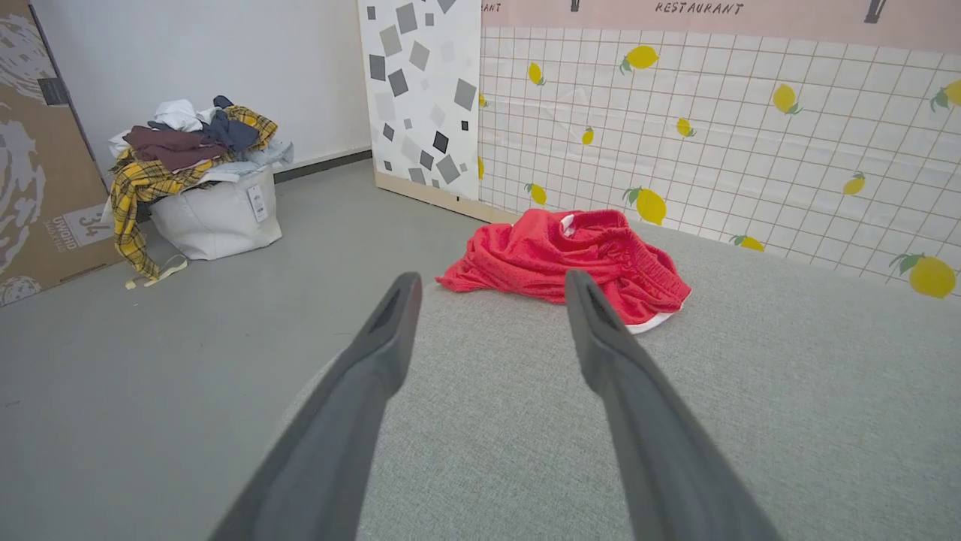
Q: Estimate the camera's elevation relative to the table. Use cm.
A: 23.3
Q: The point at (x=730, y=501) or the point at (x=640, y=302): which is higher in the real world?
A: point at (x=730, y=501)
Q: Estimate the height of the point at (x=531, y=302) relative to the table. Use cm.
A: 0.0
